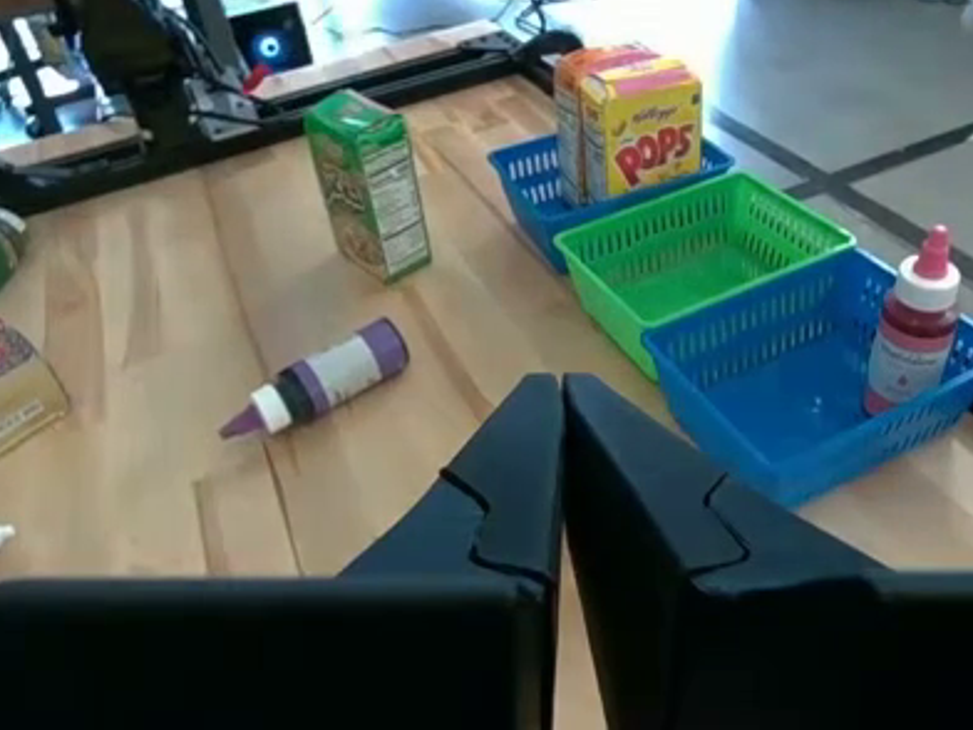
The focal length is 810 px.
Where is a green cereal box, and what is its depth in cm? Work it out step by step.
Pixel: (361, 147)
Edge pixels: (346, 89), (393, 280)
Size in pixels = √((393 - 346)² + (280 - 89)²) = 197 px
Actual size ≈ 13.9 cm
Distance = focal length × actual size / size in pixels = 810 × 13.9 / 197 = 57.2 cm
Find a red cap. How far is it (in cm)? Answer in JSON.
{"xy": [934, 249], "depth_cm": 37.6}
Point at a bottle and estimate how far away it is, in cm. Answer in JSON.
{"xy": [917, 328], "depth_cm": 39.1}
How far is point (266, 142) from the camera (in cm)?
80.9
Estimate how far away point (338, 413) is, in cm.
49.4
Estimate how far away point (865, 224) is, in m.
1.98
